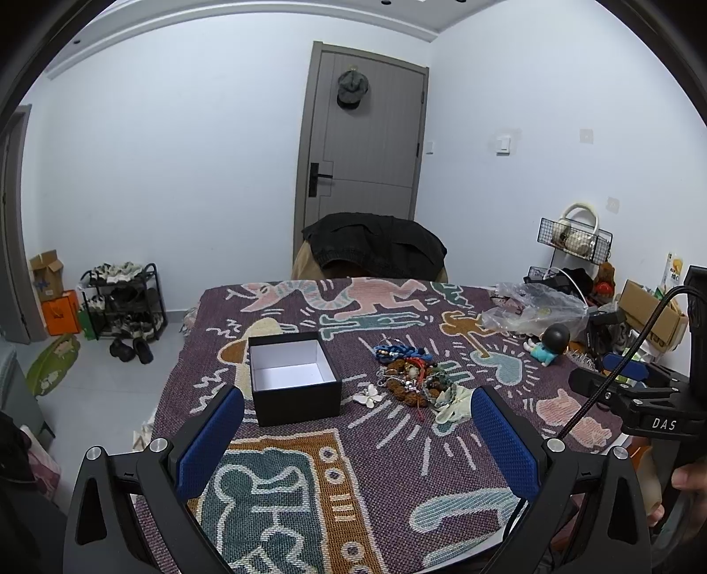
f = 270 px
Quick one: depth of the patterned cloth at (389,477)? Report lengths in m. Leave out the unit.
0.25

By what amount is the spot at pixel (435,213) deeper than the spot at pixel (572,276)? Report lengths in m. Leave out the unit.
0.98

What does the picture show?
A gripper with two blue pads is held over a table with a patterned cloth, an open black box and a pile of small trinkets, in a white-walled room with a grey door.

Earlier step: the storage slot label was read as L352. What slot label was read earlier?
L352

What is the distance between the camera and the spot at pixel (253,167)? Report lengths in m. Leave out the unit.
1.50

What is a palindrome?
A palindrome is a word or phrase that reads the same forwards and backwards.

